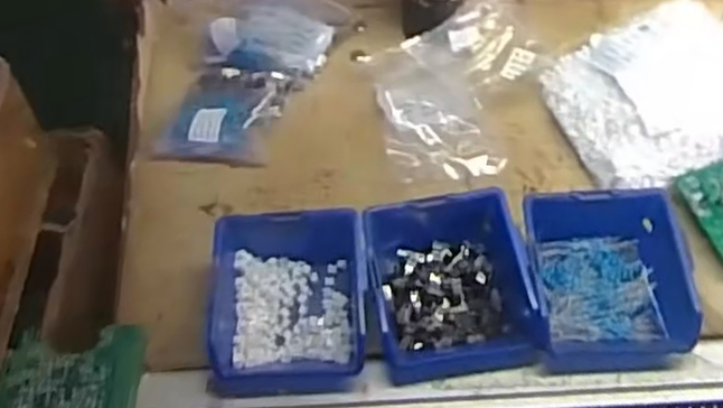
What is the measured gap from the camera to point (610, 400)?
1.973 ft

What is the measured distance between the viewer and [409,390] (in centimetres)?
61.4

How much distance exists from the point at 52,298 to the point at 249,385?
260 millimetres

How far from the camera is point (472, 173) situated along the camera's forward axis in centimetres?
73.1

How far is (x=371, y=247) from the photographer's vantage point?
63.4cm

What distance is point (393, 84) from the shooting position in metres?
0.76

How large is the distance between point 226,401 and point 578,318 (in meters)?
0.29

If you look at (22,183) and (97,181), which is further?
(97,181)

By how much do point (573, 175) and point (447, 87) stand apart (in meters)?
0.15

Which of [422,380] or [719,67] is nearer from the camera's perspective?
[422,380]

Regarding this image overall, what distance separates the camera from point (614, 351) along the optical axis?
0.62 m

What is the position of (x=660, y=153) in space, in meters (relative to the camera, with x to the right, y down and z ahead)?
(0.262, -0.045, 0.699)

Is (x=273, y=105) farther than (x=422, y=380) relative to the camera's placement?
Yes

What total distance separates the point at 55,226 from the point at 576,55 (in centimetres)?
57.6

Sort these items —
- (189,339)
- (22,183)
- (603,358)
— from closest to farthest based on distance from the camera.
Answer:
(603,358) → (189,339) → (22,183)

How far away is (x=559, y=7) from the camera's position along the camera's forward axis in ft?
2.74

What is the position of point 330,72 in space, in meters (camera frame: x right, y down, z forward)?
(-0.031, -0.132, 0.801)

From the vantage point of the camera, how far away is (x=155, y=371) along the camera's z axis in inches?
26.25

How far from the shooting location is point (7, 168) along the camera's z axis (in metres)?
0.73

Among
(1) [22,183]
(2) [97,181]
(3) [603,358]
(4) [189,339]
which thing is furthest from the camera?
(2) [97,181]

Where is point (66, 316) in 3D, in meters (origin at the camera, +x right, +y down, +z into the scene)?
(-0.292, 0.112, 0.786)

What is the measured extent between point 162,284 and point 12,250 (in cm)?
16.1

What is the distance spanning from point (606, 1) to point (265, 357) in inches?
19.85
